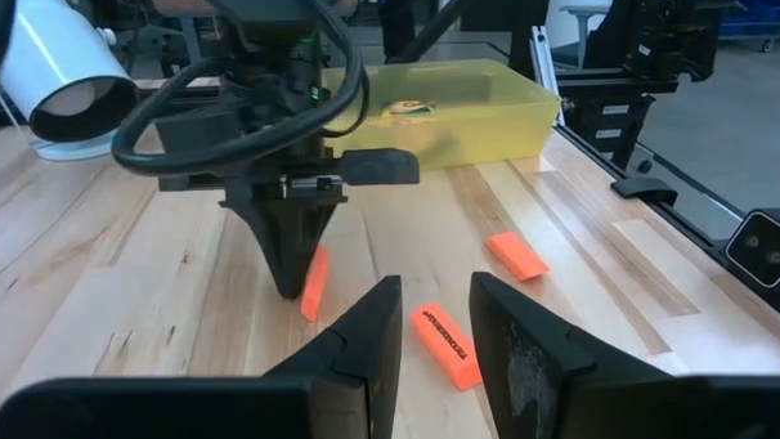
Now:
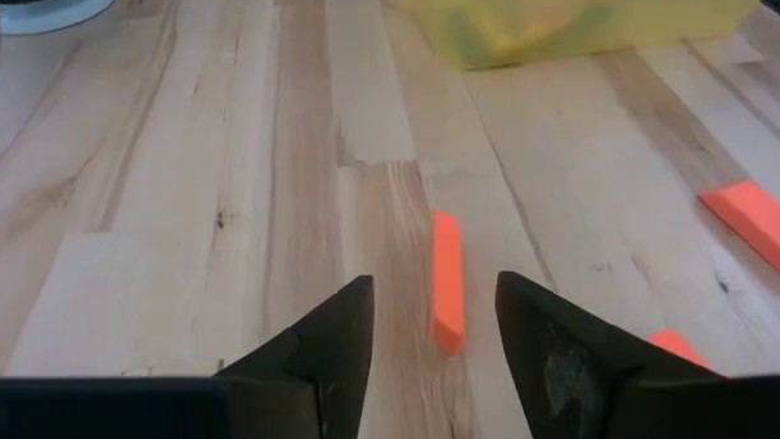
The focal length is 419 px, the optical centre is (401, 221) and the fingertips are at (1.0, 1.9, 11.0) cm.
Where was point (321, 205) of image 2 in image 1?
[249, 251]
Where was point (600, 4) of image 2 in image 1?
[449, 138]
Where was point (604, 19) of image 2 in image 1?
[452, 147]
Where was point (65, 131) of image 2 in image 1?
[91, 214]
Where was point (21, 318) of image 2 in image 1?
[54, 310]
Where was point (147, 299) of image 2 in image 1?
[133, 299]
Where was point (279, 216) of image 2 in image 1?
[222, 257]
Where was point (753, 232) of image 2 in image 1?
[505, 257]
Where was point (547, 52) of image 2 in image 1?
[418, 167]
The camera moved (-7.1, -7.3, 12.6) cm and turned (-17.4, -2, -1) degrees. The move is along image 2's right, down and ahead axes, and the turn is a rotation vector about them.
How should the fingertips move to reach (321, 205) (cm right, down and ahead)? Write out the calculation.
Match in image 1: (249, 251)
Lens distortion: small
Corrected for the turn = (249, 251) rotated by (17.4, 2, 1) degrees = (262, 120)
Disparity in y = 120 - 205 = -85 px
Pixels from centre = 120 - 221 = -101 px
Depth = (focal length * move down - pixels from centre * move ahead) / disparity = (419 * (-7.3) - (-101) * 12.6) / (-85) = (-3058.7 - (-1272.6)) / (-85) = -1786.1 / (-85) = 21.0 cm
Right of the camera = (x - centre x) * depth / focal length = (321 - 401) * 21.0 / 419 = -4.0 cm
Down from the camera = (y - centre y) * depth / focal length = (205 - 221) * 21.0 / 419 = -0.8 cm
From the fingertips = (right, down, depth) - fingertips = (-4.0, -0.8, 21.0) - (1.0, 1.9, 11.0) = (-5.0, -2.7, 10.0) cm
Between the fingers? no
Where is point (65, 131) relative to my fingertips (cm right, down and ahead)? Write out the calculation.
Match in image 1: (91, 214)
Lens distortion: small
Corrected for the turn = (91, 214) rotated by (17.4, 2, 1) degrees = (98, 78)
Disparity in y = 78 - 131 = -53 px
Pixels from centre = 78 - 221 = -143 px
Depth = (focal length * move down - pixels from centre * move ahead) / disparity = (419 * (-7.3) - (-143) * 12.6) / (-53) = (-3058.7 - (-1801.8)) / (-53) = -1256.9 / (-53) = 23.7 cm
Right of the camera ≈ -19.3 cm
Down from the camera ≈ -5.2 cm
From the fingertips = (right, down, depth) - fingertips = (-19.3, -5.2, 23.7) - (1.0, 1.9, 11.0) = (-20.3, -7.1, 12.7) cm
Between the fingers? no
